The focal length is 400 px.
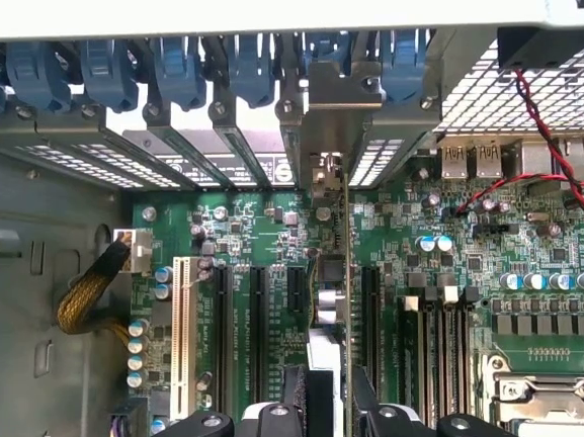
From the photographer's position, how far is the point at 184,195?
230 millimetres

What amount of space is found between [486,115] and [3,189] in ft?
0.632

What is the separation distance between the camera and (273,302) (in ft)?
0.726

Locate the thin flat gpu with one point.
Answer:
(346,247)

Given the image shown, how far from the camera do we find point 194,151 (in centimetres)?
15.2

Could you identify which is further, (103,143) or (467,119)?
(467,119)

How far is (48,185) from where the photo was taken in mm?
170

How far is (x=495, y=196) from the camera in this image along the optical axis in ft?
0.714

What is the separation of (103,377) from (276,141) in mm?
161

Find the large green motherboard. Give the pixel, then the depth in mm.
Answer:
(264, 236), 226 mm

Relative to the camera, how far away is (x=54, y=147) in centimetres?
13.8

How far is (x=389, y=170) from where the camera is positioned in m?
0.177

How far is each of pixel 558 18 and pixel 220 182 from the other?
0.541 feet

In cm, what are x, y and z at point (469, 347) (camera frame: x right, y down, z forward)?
(9.5, 6.9, 21.1)

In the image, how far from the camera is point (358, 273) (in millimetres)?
220

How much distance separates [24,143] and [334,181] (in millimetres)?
118

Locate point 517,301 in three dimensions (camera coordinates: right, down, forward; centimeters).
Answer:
(12.3, 4.5, 21.3)

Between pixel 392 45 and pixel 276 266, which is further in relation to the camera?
pixel 276 266

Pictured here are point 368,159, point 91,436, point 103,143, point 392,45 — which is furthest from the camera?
point 91,436
